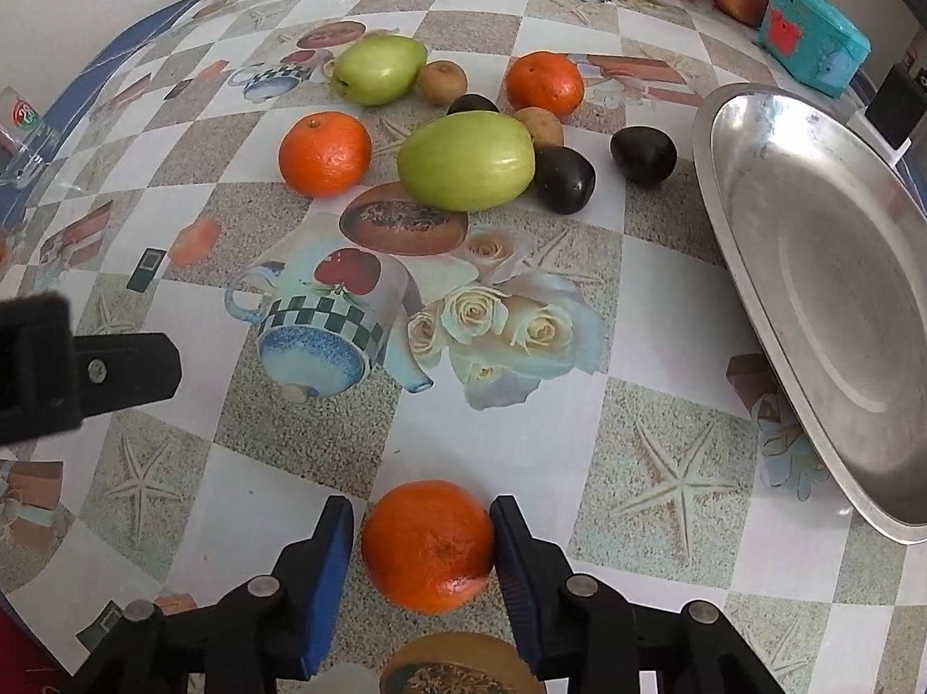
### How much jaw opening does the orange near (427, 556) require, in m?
Measured across, the orange near (427, 556) comes to 0.035m.

